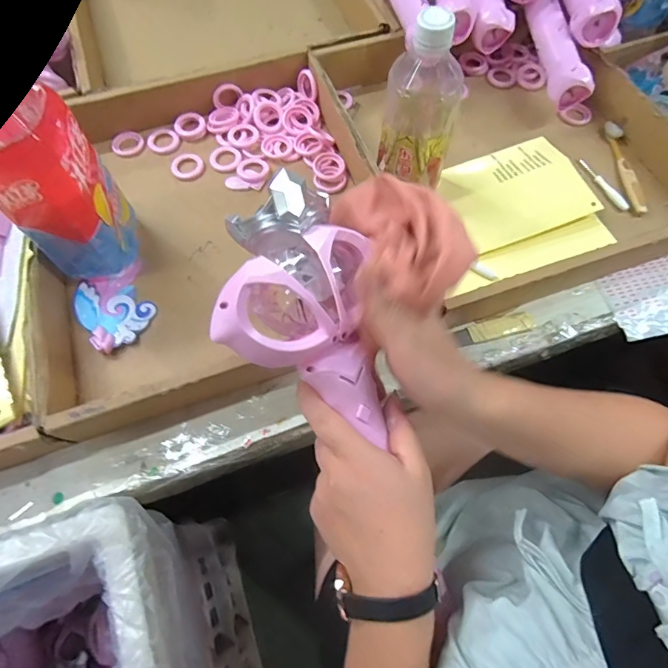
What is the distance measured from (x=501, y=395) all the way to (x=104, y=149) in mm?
522

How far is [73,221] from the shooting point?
0.361m

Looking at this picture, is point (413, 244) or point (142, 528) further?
point (142, 528)

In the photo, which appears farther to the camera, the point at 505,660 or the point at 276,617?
the point at 276,617

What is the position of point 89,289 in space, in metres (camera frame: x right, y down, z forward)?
(-0.252, -0.045, 0.438)

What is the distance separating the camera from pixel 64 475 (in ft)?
1.214

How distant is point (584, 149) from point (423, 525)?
1.619ft

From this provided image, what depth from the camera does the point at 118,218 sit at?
1.353 ft

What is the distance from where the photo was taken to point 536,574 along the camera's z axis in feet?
0.864

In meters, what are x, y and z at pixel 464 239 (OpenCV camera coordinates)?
(0.076, -0.055, 0.248)

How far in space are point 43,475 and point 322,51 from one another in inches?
21.38

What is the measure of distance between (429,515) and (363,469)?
0.169 ft

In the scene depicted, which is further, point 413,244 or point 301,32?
point 301,32

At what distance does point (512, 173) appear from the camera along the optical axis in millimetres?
487

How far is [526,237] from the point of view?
18.13 inches

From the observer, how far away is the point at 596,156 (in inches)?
20.12

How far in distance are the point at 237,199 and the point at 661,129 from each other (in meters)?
0.486

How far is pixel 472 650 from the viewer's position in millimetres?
241

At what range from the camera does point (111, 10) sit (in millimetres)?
619

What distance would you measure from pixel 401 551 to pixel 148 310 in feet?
1.069

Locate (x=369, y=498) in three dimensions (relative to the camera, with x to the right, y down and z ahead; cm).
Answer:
(2.1, 9.8, 25.4)

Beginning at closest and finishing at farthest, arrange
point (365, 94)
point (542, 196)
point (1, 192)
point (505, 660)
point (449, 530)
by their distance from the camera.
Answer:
point (505, 660) < point (1, 192) < point (449, 530) < point (542, 196) < point (365, 94)

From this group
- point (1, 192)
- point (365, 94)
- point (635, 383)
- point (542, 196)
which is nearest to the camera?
point (1, 192)
